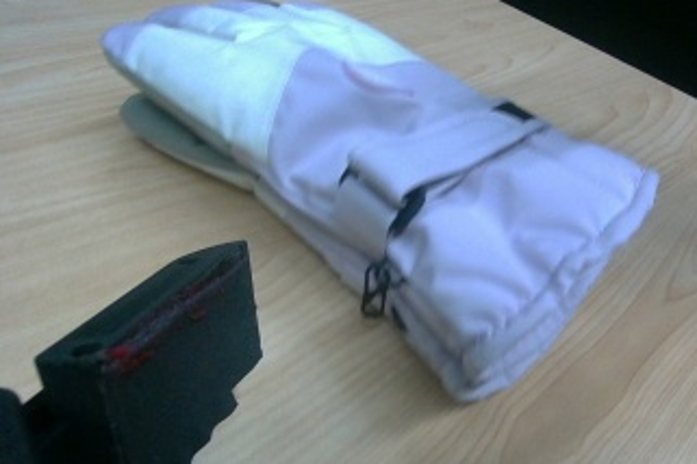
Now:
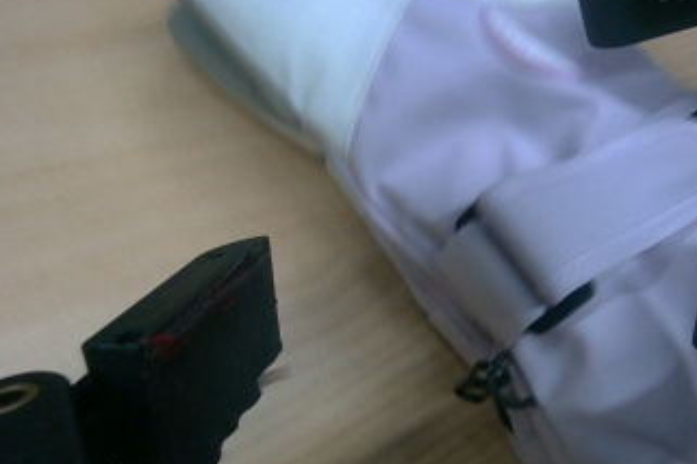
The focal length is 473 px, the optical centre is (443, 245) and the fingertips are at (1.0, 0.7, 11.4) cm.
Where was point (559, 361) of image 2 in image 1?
[414, 247]
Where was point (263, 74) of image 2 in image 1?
[202, 121]
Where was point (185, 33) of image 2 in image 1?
[137, 115]
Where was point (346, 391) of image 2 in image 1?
[285, 341]
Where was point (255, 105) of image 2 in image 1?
[195, 159]
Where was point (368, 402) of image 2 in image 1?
[302, 346]
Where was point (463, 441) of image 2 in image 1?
[380, 362]
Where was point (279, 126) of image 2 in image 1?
[215, 171]
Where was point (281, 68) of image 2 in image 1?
[214, 115]
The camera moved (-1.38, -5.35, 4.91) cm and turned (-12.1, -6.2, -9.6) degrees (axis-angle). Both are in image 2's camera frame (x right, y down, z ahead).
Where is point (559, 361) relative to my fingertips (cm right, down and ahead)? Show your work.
In image 1: (414, 247)
Lens distortion: small
With the camera's turn undone = (414, 247) rotated by (12.1, 6.2, 9.6) degrees = (474, 145)
Disparity in y = 145 − 361 = -216 px
Pixels from centre = 145 − 245 = -100 px
Depth = (focal length × move down − pixels from centre × move ahead) ÷ disparity = (473 × (-5.35) − (-100) × 4.91) ÷ (-216) = (-2530.55 − (-491)) ÷ (-216) = -2039.55 ÷ (-216) = 9.4 cm
Right of the camera = (x − centre x) × depth ÷ focal length = (559 − 443) × 9.4 ÷ 473 = 2.3 cm
Down from the camera = (y − centre y) × depth ÷ focal length = (361 − 245) × 9.4 ÷ 473 = 2.3 cm
Offset = (right, down, depth) − fingertips = (2.3, 2.3, 9.4) − (1.0, 0.7, 11.4) = (1.3, 1.6, -2.0) cm
Would closing now pinch that exact spot? yes
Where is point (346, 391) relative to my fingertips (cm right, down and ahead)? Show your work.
In image 1: (285, 341)
Lens distortion: small
With the camera's turn undone = (285, 341) rotated by (12.1, 6.2, 9.6) degrees = (337, 217)
Disparity in y = 217 − 391 = -174 px
Pixels from centre = 217 − 245 = -28 px
Depth = (focal length × move down − pixels from centre × move ahead) ÷ disparity = (473 × (-5.35) − (-28) × 4.91) ÷ (-174) = (-2530.55 − (-137.48)) ÷ (-174) = -2393.07 ÷ (-174) = 13.8 cm
Right of the camera = (x − centre x) × depth ÷ focal length = (346 − 443) × 13.8 ÷ 473 = -2.8 cm
Down from the camera = (y − centre y) × depth ÷ focal length = (391 − 245) × 13.8 ÷ 473 = 4.3 cm
Offset = (right, down, depth) − fingertips = (-2.8, 4.3, 13.8) − (1.0, 0.7, 11.4) = (-3.8, 3.6, 2.4) cm
Would closing now pinch that exact spot? no
